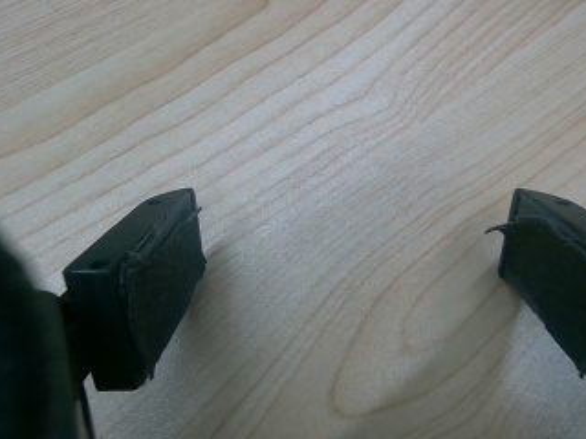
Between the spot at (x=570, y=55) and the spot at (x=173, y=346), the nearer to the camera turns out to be the spot at (x=173, y=346).
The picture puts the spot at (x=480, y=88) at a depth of 12.4 cm.
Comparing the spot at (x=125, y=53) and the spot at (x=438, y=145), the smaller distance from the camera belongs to the spot at (x=438, y=145).
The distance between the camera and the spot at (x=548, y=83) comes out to 12.4 cm.
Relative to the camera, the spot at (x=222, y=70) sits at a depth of 13.4 cm.
